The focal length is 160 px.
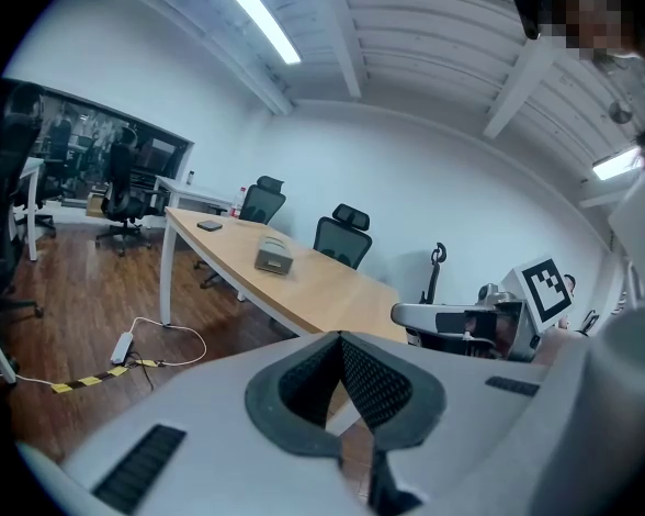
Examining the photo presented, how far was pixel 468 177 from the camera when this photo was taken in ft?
4.52

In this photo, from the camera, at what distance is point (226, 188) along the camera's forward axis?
8.201ft

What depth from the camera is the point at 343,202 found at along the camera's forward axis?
190.7 centimetres

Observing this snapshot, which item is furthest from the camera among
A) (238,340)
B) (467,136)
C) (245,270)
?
(467,136)

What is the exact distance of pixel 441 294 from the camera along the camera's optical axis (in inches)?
61.61

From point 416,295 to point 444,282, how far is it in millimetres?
357

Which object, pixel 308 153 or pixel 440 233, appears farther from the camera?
pixel 308 153

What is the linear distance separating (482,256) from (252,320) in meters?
2.45

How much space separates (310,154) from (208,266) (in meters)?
1.93

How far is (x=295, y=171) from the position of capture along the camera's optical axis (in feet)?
6.92

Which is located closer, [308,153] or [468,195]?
[468,195]

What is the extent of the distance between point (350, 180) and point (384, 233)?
761 millimetres

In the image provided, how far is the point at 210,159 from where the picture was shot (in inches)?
83.18

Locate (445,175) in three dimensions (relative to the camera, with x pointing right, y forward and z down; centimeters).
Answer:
(139.8, 147.5, -95.0)

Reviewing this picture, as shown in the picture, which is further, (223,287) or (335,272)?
(223,287)

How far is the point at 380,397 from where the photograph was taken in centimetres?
6.7

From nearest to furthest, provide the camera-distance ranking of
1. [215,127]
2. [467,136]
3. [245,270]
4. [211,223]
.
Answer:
1. [245,270]
2. [211,223]
3. [467,136]
4. [215,127]

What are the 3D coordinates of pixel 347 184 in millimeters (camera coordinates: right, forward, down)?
(291, 1882, -885)

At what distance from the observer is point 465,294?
4.810 feet

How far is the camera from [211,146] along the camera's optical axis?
2.01m

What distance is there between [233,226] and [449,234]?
6.587 ft

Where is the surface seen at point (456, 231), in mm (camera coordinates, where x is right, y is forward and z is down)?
(1476, 1484, -291)

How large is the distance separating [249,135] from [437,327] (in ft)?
10.51
